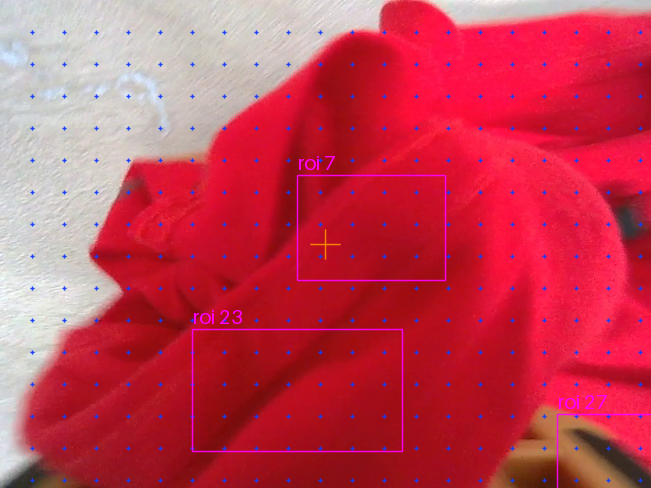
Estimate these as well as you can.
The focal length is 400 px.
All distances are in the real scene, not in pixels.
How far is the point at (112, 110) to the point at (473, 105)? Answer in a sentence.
The point at (112, 110) and the point at (473, 105) sit about 9.9 centimeters from each other.
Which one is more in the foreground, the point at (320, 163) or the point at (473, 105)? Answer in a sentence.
Between the point at (320, 163) and the point at (473, 105), the one closer to the camera is the point at (320, 163).
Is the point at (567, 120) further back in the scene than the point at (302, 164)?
Yes
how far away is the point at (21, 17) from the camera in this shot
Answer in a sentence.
The camera's distance to the point at (21, 17) comes out to 10.1 centimeters.
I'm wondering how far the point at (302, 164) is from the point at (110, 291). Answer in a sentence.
From the point at (110, 291) to the point at (302, 164) it is 7.6 centimeters.
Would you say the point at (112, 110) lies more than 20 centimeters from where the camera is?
No
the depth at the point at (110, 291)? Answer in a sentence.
Measured from the camera, the point at (110, 291) is 11.5 centimeters away.
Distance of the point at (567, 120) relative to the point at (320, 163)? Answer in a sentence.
The 3D distance between the point at (320, 163) and the point at (567, 120) comes to 8.4 centimeters.
